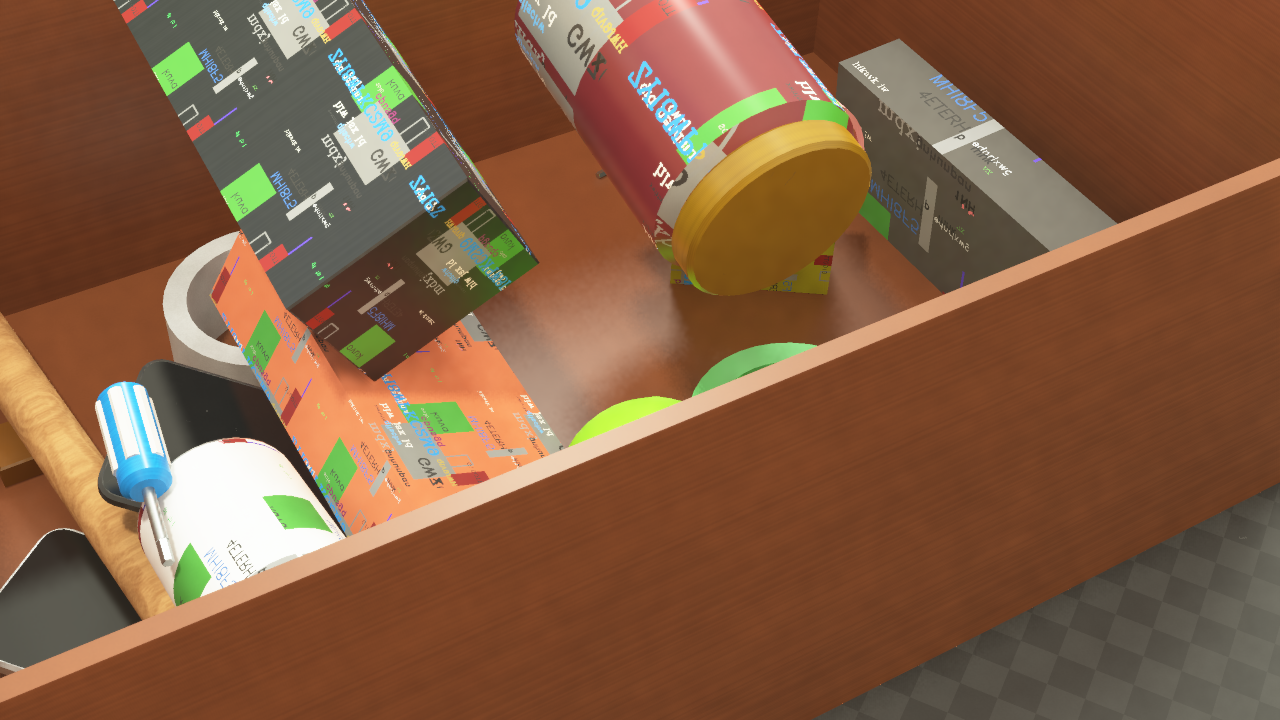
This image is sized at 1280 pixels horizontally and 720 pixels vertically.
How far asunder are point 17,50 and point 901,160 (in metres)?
0.430

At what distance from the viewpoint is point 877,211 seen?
93.7 centimetres

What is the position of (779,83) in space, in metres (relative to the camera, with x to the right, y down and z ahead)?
(0.051, -0.101, 0.637)

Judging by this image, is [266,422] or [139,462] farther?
[266,422]

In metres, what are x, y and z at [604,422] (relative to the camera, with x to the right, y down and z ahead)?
(-0.015, 0.026, 0.732)

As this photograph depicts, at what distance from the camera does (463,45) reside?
916 mm

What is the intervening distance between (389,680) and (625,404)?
8.75 inches

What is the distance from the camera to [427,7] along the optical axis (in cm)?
88.8

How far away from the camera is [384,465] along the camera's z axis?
66.2 centimetres

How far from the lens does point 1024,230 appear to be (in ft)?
2.698

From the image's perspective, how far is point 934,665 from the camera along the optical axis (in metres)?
0.746

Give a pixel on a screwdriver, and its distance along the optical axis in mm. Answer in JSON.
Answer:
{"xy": [137, 453], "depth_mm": 651}

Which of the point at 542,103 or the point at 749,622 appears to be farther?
the point at 542,103

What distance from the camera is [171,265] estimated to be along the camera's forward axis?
904 millimetres

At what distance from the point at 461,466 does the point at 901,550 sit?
17.3 cm

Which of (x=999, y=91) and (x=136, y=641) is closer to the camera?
(x=136, y=641)

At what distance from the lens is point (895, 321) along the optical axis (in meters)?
0.576

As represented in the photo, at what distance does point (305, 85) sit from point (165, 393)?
155 mm
